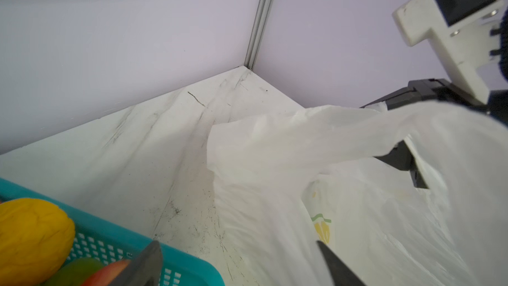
Which way to the oval fruit seen at (25, 232) from the tool tip, left or right?

Should be left.

What advance is still needed to bring the fingertips level with the oval fruit seen at (25, 232)? [centimetres]

That'd be 4.1 cm.

